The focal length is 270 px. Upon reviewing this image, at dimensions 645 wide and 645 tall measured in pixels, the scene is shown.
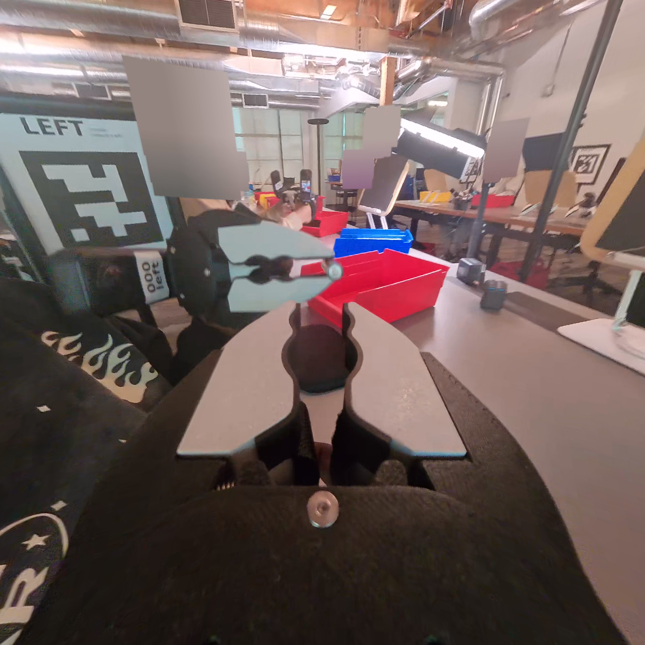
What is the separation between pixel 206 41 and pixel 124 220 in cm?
472.4

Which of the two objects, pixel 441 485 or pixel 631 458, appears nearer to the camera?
pixel 441 485

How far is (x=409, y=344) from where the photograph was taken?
99mm

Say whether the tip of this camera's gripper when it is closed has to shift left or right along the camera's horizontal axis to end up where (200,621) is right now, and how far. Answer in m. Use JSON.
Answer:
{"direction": "left", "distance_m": 0.017}

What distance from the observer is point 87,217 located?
0.464 m

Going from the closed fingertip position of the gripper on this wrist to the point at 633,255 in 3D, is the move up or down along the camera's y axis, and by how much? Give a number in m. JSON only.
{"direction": "up", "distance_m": 0.108}

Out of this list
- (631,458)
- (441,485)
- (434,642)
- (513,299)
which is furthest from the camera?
(513,299)

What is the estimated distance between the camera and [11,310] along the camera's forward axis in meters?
0.264

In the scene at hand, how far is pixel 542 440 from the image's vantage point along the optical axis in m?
0.340

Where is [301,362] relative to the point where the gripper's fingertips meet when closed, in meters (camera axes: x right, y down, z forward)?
(-0.035, 0.075, 0.312)

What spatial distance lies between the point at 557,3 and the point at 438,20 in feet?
5.905

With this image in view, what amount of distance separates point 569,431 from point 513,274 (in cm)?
236.3

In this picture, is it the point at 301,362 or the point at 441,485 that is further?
the point at 301,362

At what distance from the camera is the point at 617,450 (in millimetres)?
327

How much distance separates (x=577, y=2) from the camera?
303.3 cm

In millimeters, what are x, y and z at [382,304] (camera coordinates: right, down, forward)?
(123, -37, 553)

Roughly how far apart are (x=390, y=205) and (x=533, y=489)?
130.1cm

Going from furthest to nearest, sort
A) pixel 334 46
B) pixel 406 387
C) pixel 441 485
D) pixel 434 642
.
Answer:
pixel 334 46
pixel 406 387
pixel 441 485
pixel 434 642

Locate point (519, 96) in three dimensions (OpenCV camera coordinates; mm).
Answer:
(3301, -3791, 4534)

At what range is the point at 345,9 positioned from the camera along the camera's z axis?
3948mm

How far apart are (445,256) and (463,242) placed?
26.7 centimetres

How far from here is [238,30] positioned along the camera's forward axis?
11.033 ft

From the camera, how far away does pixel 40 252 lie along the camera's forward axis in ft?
1.461

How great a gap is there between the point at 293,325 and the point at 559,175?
6.223 ft

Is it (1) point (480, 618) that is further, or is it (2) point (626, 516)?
(2) point (626, 516)

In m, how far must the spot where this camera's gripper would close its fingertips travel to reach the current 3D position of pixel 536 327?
0.643

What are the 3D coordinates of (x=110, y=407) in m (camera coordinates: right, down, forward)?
(-0.213, 0.086, 0.272)
